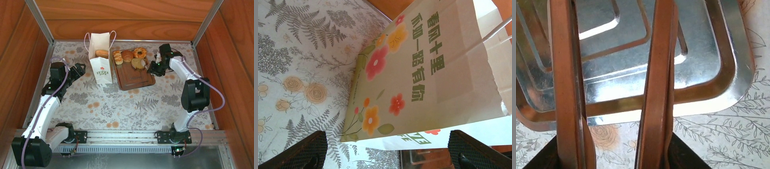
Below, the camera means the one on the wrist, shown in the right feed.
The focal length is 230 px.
* **fingertip approach distance the shiny tray at [707, 67]:** 8.2 centimetres
* **the shiny tray at [707, 67] sideways correction:** right 7.3 centimetres
